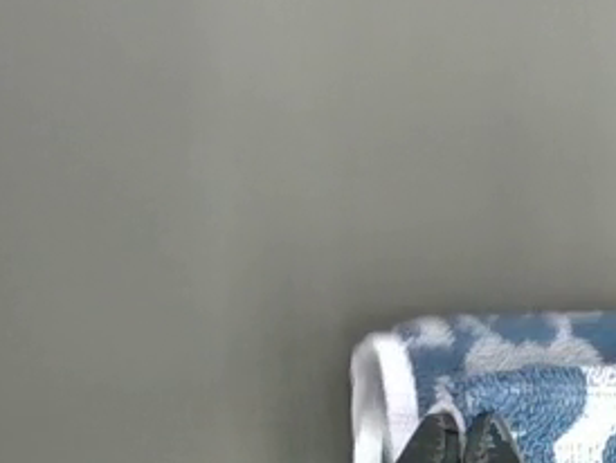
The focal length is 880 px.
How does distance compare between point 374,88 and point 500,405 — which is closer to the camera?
point 500,405

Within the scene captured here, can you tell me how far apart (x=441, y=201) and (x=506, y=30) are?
4.6 centimetres

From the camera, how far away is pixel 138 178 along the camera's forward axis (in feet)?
0.611

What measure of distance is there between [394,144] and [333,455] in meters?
0.071

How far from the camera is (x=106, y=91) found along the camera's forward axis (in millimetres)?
187

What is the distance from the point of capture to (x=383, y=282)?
0.649 ft

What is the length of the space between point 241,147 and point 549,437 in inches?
3.49

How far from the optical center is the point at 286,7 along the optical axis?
0.654ft

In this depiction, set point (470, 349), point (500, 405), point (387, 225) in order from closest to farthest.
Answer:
1. point (500, 405)
2. point (470, 349)
3. point (387, 225)

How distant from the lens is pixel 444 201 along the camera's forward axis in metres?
0.204

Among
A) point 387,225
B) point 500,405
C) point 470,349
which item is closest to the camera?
point 500,405

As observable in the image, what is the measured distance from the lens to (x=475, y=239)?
0.673 ft

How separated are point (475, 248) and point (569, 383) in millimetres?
57

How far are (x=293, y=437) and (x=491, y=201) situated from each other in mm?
72

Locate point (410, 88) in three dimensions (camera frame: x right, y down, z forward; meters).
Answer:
(0.024, -0.033, 0.205)

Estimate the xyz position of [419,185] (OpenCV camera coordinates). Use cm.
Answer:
(2.6, -1.1, 20.3)

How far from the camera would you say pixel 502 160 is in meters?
0.210

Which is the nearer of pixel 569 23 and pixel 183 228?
pixel 183 228

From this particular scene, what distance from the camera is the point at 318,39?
200 millimetres

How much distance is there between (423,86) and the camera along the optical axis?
0.206 meters

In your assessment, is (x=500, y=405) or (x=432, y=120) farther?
(x=432, y=120)

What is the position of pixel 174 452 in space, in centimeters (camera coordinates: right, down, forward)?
(-2.7, 4.5, 18.1)

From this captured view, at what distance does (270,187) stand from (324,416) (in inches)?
2.00
